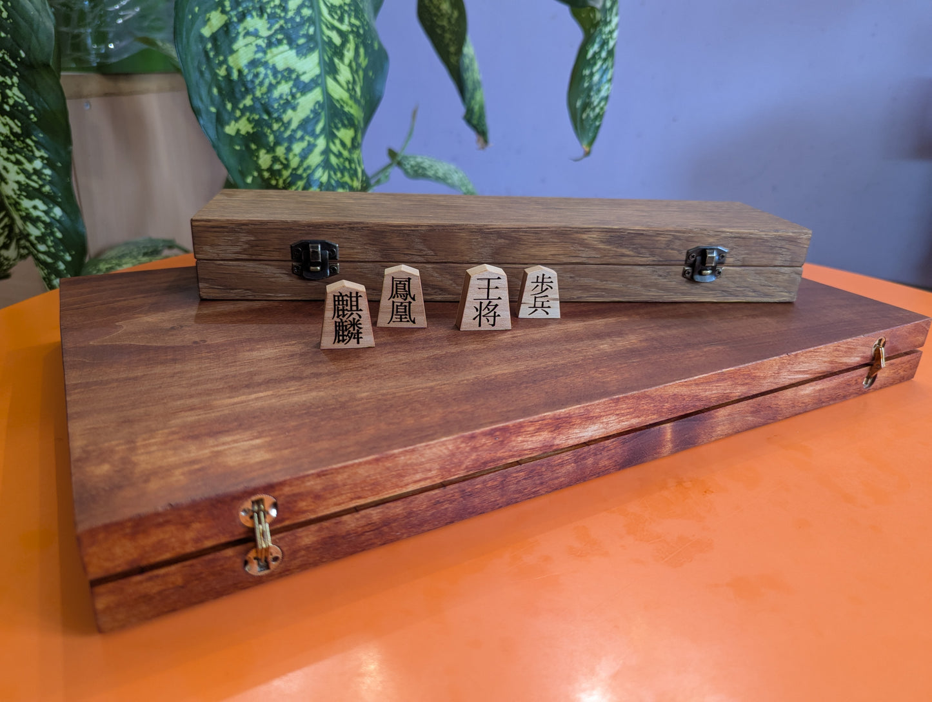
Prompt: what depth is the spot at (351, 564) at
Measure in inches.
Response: 10.8 in, roughly.

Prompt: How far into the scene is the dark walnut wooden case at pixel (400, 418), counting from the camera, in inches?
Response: 11.3 in from the camera.

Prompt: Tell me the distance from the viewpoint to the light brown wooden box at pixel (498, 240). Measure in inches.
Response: About 15.6 in from the camera.

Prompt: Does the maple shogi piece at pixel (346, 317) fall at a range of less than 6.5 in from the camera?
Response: No

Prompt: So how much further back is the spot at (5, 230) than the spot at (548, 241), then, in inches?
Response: 5.3 in.

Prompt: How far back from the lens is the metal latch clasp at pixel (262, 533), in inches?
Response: The camera is 9.9 in from the metal latch clasp at pixel (262, 533).

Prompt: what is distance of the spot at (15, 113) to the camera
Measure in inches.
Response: About 19.5 in.

